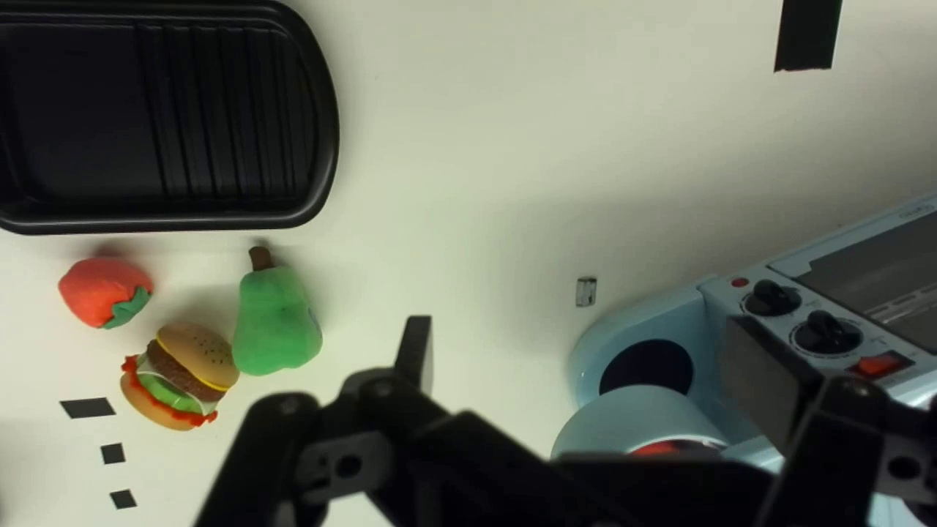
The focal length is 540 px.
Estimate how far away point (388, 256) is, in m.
0.440
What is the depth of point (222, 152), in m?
0.384
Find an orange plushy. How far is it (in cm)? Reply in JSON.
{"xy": [105, 288], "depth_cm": 37.6}
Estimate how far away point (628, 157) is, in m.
0.440
